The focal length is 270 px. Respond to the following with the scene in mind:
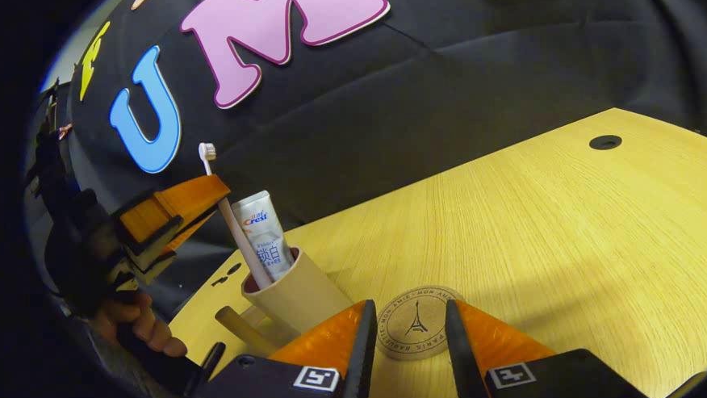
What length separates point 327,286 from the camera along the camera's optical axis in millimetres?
235

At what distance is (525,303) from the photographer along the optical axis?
15.5 cm

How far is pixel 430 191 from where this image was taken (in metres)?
0.44

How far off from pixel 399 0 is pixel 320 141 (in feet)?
1.03

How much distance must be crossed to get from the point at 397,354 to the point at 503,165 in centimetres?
36.2

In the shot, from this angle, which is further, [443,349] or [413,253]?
[413,253]

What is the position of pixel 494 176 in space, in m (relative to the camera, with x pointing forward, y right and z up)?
(0.363, 0.220, 0.040)

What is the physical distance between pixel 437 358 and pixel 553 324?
90 millimetres

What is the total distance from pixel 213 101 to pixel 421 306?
524 millimetres

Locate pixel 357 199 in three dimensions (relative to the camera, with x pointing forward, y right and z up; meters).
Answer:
(0.559, 0.009, -0.002)

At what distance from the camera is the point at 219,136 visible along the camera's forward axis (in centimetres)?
48.0

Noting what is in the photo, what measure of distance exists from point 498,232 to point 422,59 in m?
0.32

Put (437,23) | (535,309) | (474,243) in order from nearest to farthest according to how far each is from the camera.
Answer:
(535,309), (474,243), (437,23)

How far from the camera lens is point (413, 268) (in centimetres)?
28.2

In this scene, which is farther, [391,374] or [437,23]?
[437,23]

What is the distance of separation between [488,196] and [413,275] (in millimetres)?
167

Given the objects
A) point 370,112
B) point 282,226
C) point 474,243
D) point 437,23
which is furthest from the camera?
point 282,226

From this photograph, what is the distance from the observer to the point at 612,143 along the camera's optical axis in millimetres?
228

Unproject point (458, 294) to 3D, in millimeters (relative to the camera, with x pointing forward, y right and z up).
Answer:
(207, 92, -100)

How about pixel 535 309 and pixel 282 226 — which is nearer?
pixel 535 309

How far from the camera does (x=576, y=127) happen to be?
0.33 meters

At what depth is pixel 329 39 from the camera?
1.128 feet

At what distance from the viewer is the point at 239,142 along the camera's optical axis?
48.7cm
